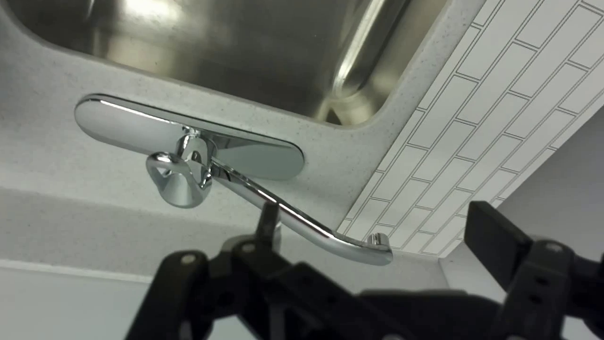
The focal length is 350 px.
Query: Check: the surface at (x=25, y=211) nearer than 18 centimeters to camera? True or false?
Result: False
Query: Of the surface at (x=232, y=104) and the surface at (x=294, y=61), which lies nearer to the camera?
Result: The surface at (x=232, y=104)
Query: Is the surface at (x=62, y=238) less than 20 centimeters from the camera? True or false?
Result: False
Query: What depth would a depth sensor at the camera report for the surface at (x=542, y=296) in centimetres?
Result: 8.6 centimeters
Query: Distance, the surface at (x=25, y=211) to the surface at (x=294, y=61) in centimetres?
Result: 39.1 centimeters
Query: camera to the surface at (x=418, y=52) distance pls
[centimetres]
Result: 36.5 centimeters
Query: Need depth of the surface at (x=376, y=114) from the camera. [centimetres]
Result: 40.7 centimeters
